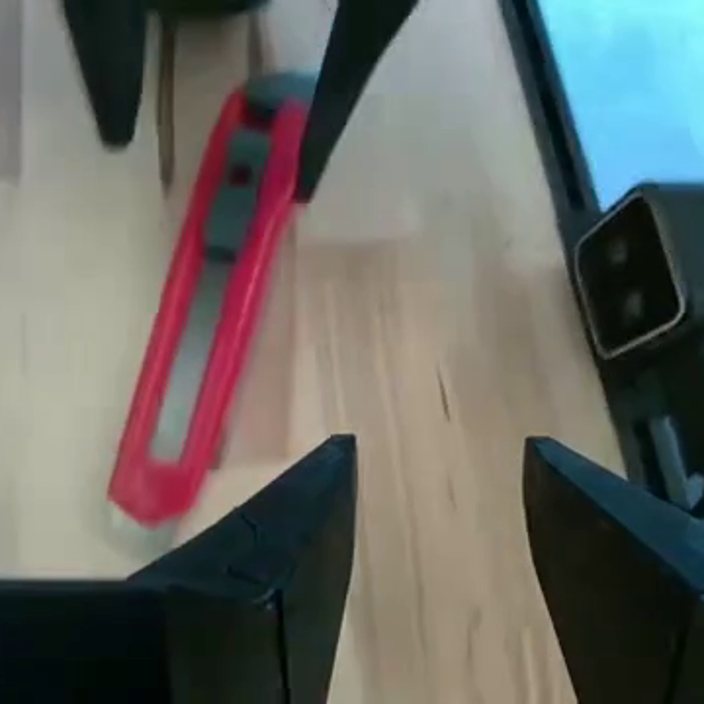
Tell me how far the end effector's fingertips are from the red box cutter @ (202, 311). Report lengths in cm. A rough figure will do. Write numbers in words.
Answer:
Twelve centimetres.
